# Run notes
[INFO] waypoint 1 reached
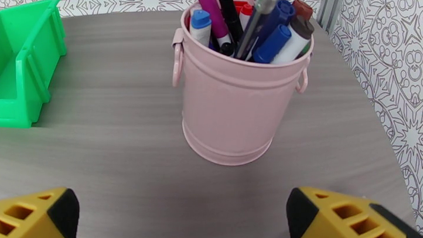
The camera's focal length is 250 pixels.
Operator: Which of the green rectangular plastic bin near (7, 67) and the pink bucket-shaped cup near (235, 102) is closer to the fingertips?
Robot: The pink bucket-shaped cup.
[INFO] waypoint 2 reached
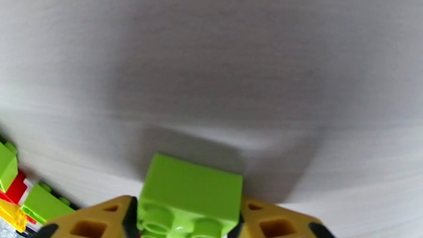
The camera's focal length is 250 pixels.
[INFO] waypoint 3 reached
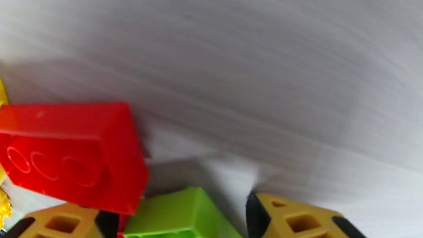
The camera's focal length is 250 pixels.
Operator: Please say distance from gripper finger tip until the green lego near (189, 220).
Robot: About 0.7in.
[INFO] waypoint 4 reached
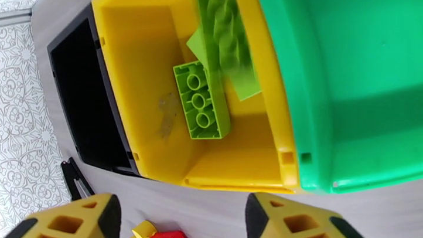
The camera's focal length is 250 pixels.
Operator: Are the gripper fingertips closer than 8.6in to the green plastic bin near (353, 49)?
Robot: Yep.
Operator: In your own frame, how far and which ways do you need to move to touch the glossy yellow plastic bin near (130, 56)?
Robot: Left by 1.8in, up by 0.8in, forward by 4.5in.
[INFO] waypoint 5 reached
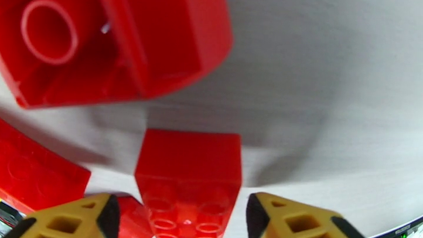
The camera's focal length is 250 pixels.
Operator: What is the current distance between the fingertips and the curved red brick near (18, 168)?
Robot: About 3.0in.
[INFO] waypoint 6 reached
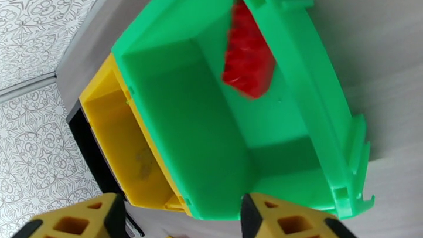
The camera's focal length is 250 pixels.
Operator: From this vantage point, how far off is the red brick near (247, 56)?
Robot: About 6.2in.
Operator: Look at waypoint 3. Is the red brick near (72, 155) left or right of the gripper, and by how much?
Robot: Left by 1.4in.
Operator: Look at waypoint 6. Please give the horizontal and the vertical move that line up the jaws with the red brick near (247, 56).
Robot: Right by 1.5in, up by 1.1in.
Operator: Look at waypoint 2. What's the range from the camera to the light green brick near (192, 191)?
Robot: About 2.8in.
